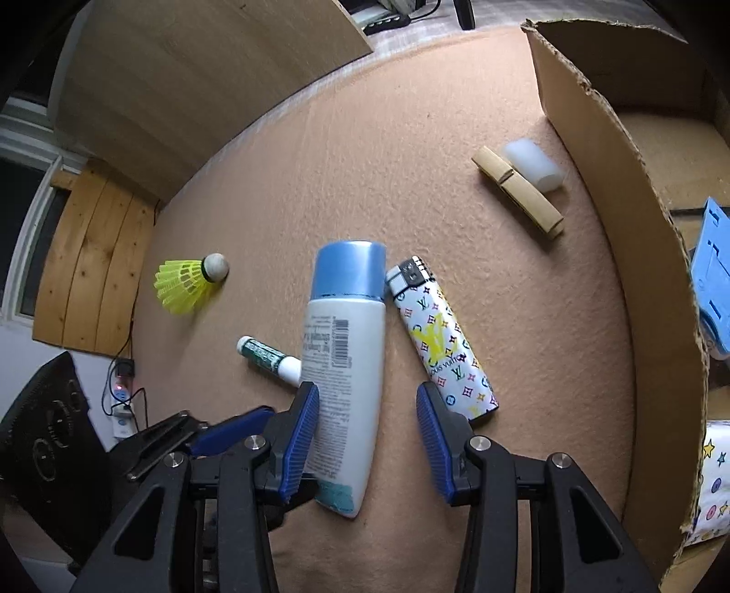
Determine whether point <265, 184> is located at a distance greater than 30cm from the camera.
No

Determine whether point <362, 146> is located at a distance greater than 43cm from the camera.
No

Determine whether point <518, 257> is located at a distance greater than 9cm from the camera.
Yes

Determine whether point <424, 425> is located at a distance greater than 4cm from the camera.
Yes

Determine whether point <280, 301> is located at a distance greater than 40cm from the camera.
No

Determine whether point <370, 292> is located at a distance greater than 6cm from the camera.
Yes

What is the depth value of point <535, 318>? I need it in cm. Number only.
10.6

